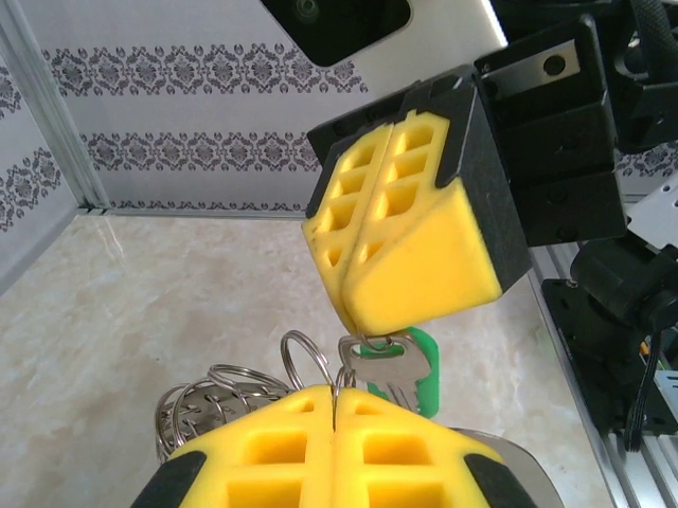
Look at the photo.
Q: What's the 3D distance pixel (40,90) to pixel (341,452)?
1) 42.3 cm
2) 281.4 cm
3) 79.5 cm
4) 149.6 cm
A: 3
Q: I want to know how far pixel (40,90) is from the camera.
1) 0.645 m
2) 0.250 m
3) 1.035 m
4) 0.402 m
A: 1
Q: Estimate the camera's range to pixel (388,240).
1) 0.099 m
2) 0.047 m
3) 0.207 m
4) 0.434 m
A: 1
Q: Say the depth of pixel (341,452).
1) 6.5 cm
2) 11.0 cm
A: 1
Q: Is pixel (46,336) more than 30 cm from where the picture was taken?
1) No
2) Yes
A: 2
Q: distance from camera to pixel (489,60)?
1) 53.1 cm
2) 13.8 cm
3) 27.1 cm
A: 2
